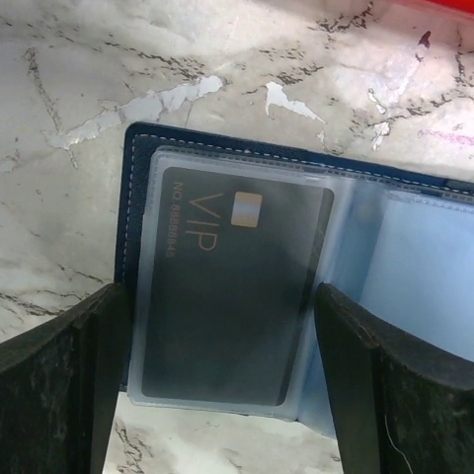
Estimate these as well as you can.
**With the gripper opened to 2.6 centimeters, will the black credit card located at x=241, y=229 fit between the fingers? Yes or no?**
No

**Estimate the camera's range to the black credit card located at x=241, y=229. I need it in centimeters.**
13.9 centimeters

